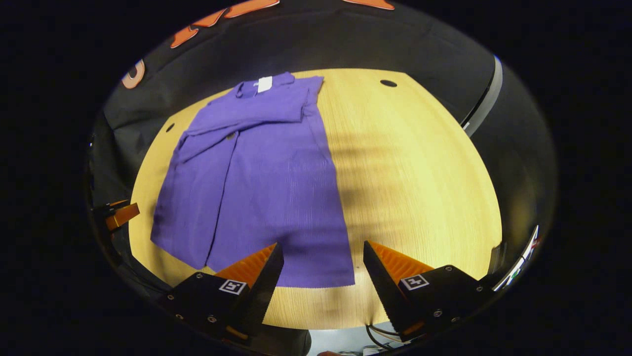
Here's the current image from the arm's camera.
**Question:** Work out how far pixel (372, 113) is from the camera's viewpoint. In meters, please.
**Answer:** Around 0.292 meters.

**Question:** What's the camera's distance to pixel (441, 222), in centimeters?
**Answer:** That's 17.7 centimeters.

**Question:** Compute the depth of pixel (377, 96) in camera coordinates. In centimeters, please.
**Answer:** It's about 32.7 centimeters away.

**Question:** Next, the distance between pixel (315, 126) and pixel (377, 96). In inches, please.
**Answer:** I get 8.6 inches.

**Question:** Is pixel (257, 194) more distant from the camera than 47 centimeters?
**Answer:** Nope

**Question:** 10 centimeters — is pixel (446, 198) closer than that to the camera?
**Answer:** Nope

